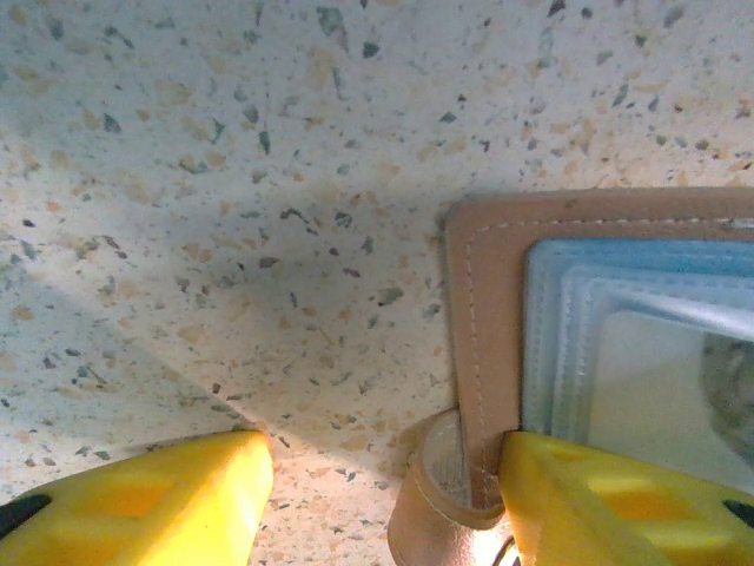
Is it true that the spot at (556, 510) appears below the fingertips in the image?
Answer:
Yes.
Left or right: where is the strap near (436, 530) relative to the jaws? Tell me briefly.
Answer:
Right for the strap near (436, 530).
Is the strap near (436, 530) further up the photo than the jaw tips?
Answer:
No.
